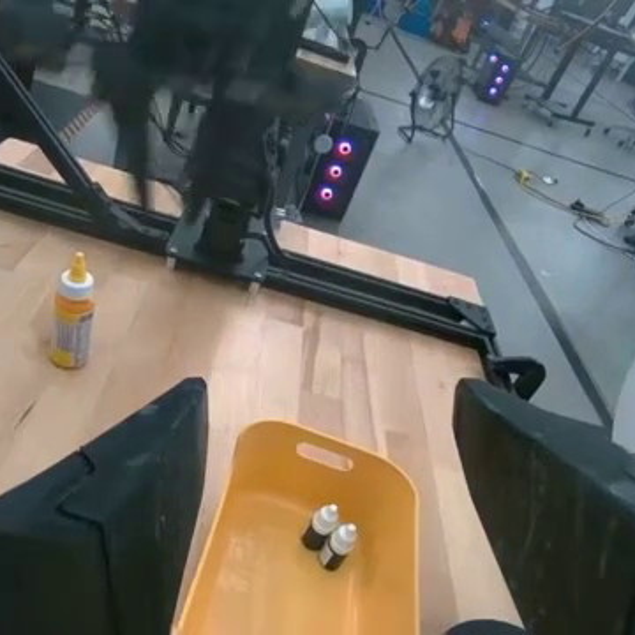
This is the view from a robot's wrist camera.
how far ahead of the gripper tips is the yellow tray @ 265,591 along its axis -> 23 cm or so.
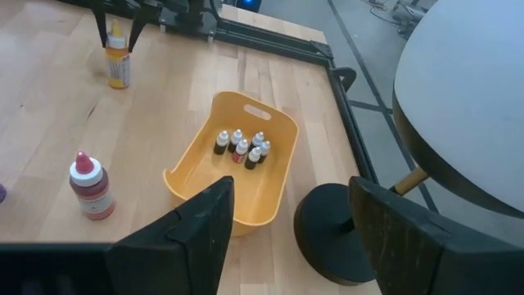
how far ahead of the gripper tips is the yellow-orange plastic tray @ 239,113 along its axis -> 34 cm or so.
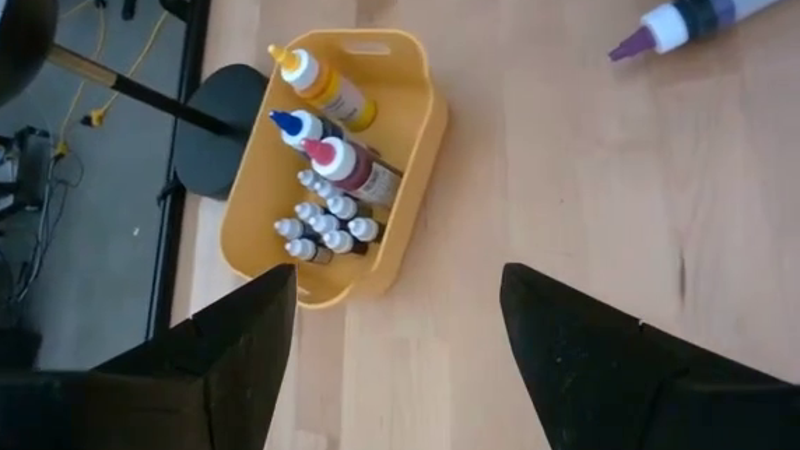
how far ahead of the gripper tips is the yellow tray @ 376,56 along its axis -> 28 cm or so.
